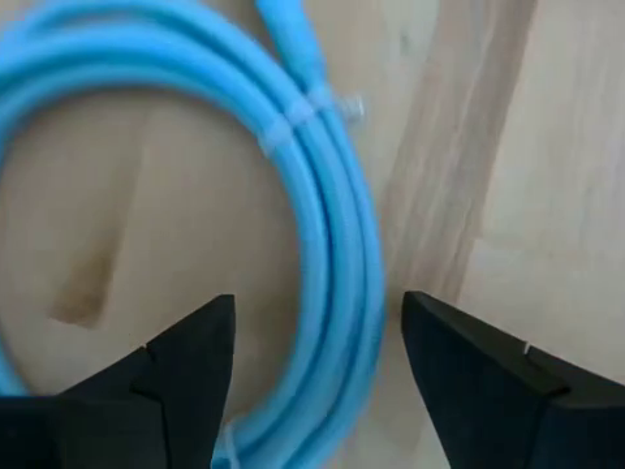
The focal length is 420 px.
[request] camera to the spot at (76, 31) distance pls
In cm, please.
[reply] I'd say 9.7 centimeters.
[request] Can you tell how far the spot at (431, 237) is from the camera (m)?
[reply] Around 0.116 meters.
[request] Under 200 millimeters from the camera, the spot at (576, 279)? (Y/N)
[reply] Y
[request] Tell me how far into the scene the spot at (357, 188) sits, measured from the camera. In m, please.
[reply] The spot at (357, 188) sits about 0.100 meters away.
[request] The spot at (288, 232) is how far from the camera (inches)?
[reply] That's 4.5 inches.
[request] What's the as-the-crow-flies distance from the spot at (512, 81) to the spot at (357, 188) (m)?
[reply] Estimated: 0.054 meters.
